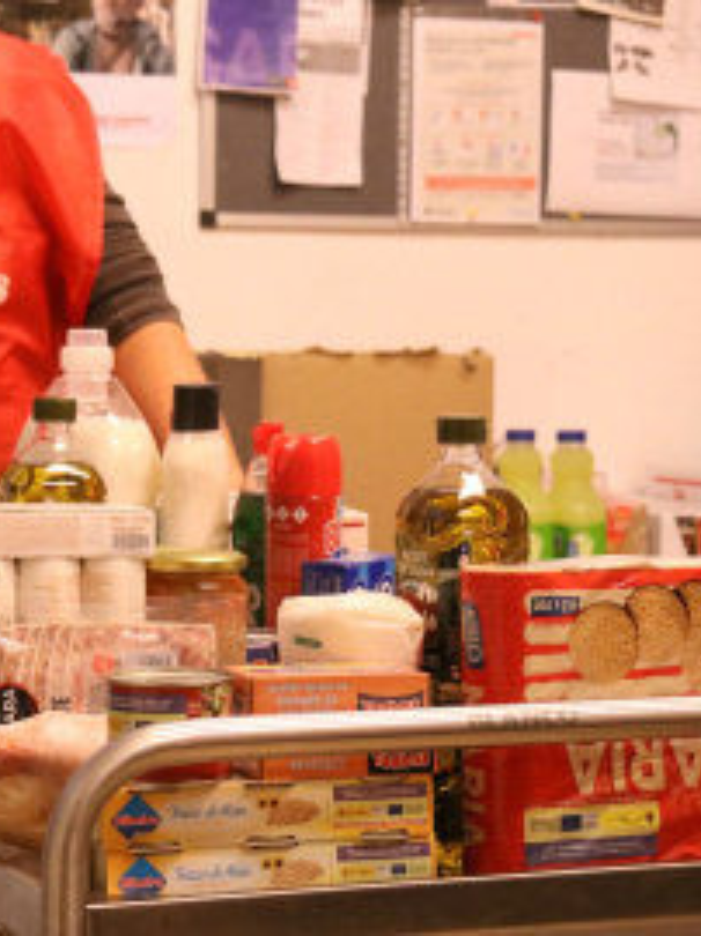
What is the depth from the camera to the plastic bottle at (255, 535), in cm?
173.6
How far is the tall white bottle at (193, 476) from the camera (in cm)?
171.7
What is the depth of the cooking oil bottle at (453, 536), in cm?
159.9
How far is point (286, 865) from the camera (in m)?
1.300
